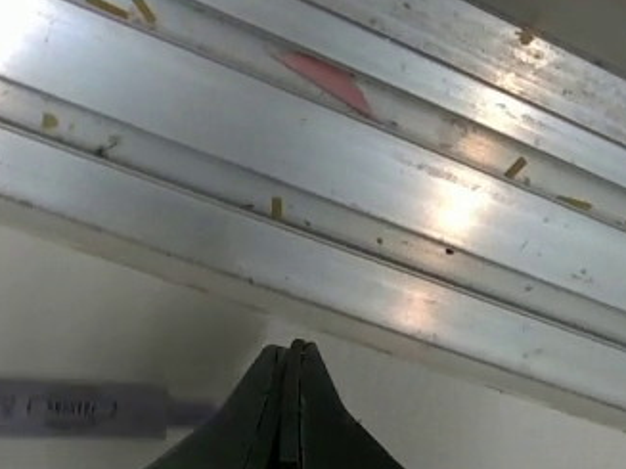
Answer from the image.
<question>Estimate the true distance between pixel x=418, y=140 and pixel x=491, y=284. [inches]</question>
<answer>Somewhere around 1.6 inches.</answer>
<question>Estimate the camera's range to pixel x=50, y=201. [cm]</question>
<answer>Close to 15.9 centimetres.</answer>
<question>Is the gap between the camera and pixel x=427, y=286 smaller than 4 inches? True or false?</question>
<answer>False.</answer>
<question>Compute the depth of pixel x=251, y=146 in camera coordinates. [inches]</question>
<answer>The camera is 6.7 inches from pixel x=251, y=146.</answer>
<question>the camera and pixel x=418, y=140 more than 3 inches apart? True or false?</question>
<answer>True.</answer>
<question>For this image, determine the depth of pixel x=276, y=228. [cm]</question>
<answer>Maybe 17.2 centimetres.</answer>
